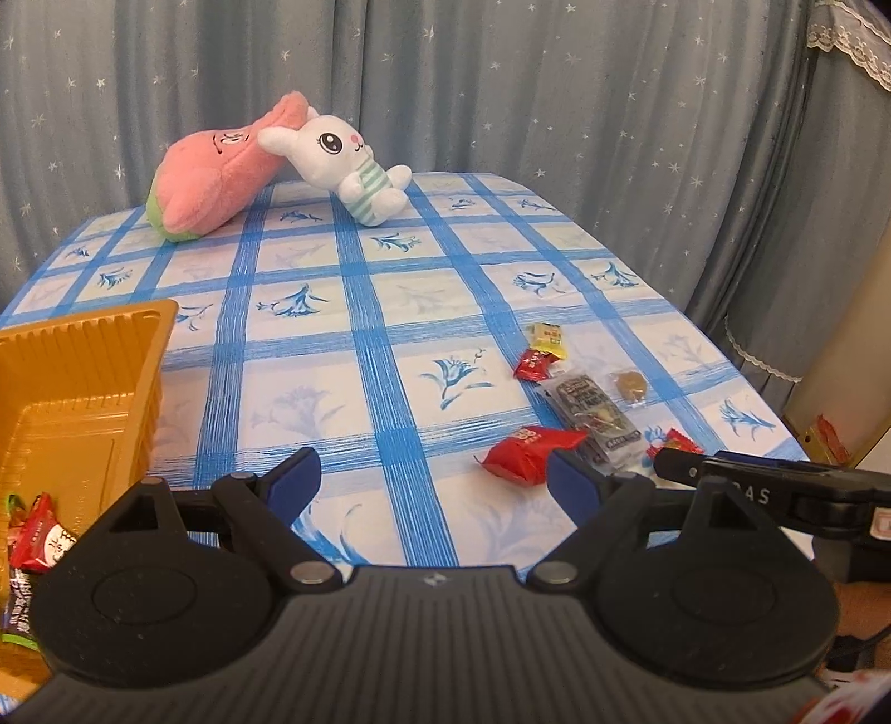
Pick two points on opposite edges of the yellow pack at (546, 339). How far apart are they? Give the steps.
Real size ≈ 3.3 cm
Edges: (526, 336), (563, 343)
Apparent size = √((563 - 526)² + (343 - 336)²) = 38 px
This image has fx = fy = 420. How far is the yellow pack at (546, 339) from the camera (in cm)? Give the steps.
Distance from the camera = focal length × real size / apparent size = 420 × 3.3 / 38 = 36.5 cm
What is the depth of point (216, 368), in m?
0.30
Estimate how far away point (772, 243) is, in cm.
90.1
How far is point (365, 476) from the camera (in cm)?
24.2
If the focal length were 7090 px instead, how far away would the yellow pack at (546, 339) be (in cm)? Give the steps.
Distance from the camera = focal length × real size / apparent size = 7090 × 3.3 / 38 = 615.7 cm
